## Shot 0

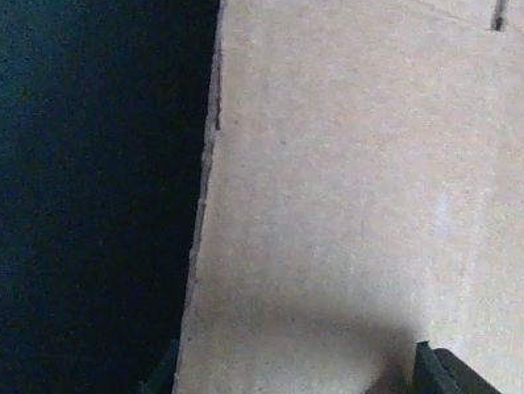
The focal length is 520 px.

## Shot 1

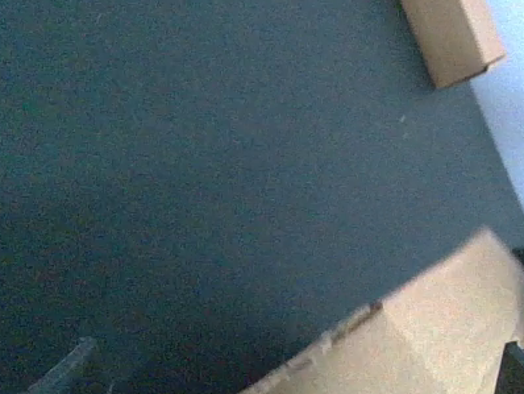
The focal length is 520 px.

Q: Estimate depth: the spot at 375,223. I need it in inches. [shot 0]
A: 3.7 inches.
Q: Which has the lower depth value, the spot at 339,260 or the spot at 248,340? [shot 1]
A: The spot at 248,340.
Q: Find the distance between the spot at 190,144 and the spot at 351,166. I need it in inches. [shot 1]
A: 5.1 inches.
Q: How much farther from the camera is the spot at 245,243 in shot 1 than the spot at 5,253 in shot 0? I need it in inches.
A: 5.9 inches.
